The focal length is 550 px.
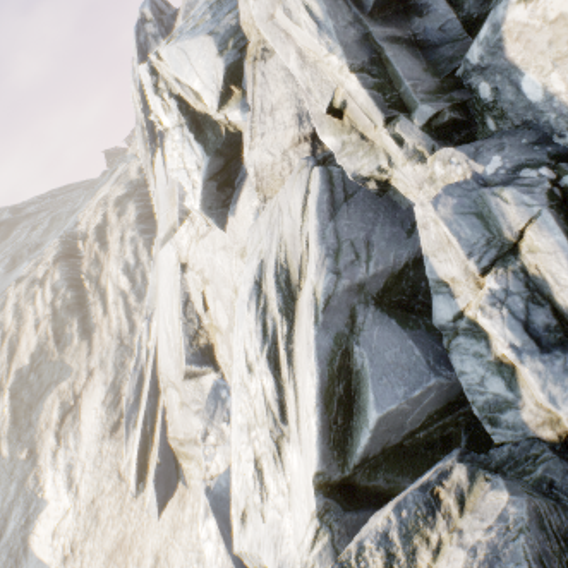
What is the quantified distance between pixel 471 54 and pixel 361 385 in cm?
386

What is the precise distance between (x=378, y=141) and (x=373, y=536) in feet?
13.4

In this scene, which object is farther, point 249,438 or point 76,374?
point 76,374

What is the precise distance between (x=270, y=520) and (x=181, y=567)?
29.7 ft

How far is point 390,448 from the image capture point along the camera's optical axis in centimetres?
649

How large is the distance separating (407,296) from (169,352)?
12.4m

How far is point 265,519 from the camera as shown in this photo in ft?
26.9

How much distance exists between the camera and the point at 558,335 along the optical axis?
475cm

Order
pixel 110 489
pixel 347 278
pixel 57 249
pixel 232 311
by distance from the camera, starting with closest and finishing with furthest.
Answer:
pixel 347 278
pixel 232 311
pixel 110 489
pixel 57 249

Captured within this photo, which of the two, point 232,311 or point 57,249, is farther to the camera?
point 57,249

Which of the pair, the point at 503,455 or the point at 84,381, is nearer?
the point at 503,455

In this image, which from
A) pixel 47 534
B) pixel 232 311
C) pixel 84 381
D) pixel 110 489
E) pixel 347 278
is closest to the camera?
pixel 347 278

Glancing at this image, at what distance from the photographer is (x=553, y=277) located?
4680 mm

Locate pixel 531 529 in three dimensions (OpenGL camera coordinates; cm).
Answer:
(180, -172, -422)

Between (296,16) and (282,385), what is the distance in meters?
4.90

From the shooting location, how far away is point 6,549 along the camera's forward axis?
25538 millimetres

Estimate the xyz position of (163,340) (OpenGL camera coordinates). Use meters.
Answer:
(-3.73, -1.61, -18.40)

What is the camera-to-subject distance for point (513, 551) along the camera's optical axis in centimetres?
412

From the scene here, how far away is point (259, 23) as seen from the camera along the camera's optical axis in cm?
705

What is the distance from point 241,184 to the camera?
39.9 feet

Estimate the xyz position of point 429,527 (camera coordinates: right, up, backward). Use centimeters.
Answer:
(131, -208, -522)

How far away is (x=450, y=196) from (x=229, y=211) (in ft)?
26.7

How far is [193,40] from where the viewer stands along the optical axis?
458 inches
